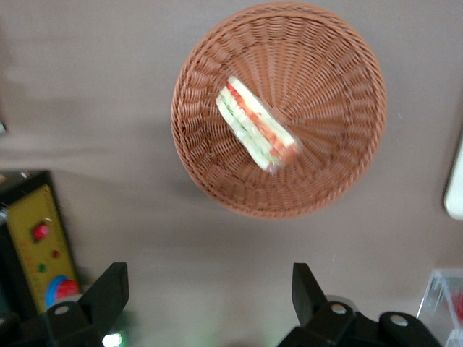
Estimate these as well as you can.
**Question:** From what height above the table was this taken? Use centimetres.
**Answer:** roughly 44.0 centimeters

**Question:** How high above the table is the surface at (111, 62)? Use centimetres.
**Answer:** roughly 0.0 centimeters

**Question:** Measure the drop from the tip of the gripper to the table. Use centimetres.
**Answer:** roughly 30.5 centimeters

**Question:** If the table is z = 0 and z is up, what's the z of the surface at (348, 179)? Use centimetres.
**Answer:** roughly 5.5 centimeters

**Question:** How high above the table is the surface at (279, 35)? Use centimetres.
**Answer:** roughly 2.1 centimeters

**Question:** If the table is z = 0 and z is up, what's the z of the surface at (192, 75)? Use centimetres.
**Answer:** roughly 4.6 centimeters

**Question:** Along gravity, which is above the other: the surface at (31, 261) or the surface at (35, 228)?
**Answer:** the surface at (31, 261)

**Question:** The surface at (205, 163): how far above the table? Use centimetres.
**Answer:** roughly 3.2 centimeters

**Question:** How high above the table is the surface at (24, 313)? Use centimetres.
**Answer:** roughly 12.8 centimeters

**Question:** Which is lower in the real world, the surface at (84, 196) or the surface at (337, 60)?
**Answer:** the surface at (84, 196)

